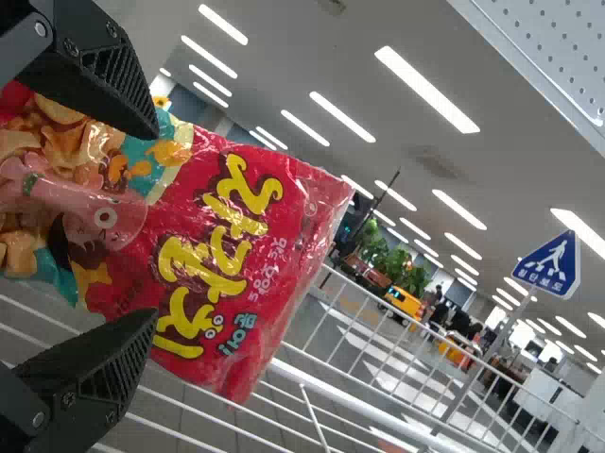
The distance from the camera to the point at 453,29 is 250.6 centimetres.
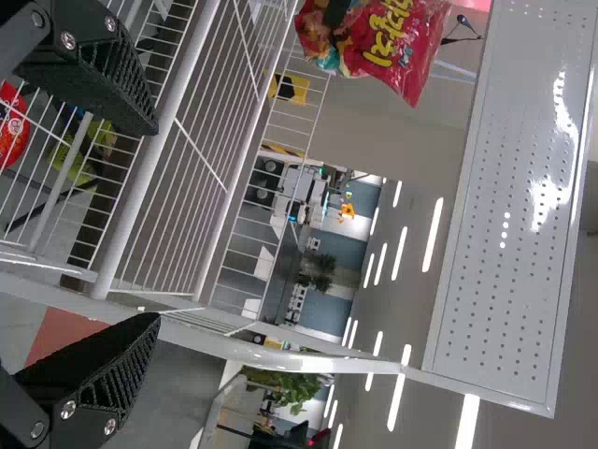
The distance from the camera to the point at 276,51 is 64.1 centimetres.
